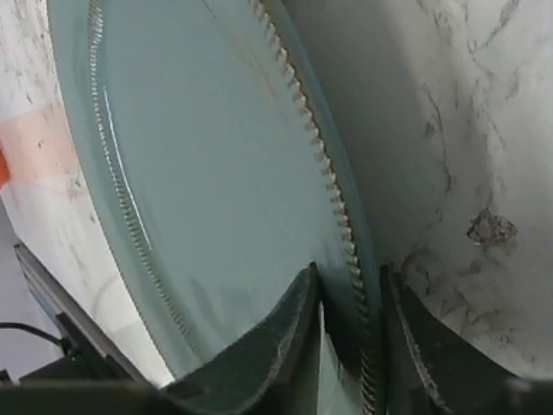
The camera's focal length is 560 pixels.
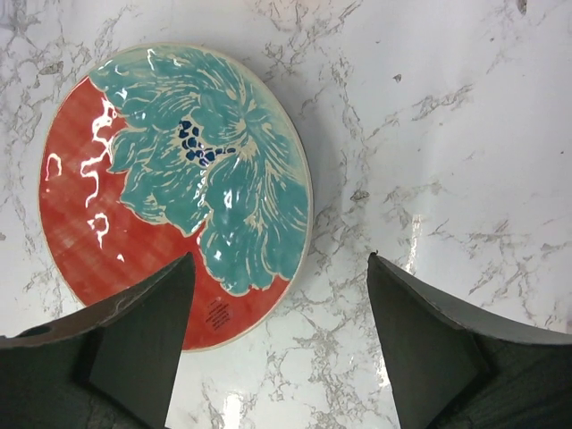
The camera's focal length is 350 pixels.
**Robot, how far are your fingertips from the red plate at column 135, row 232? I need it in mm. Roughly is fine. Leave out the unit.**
166

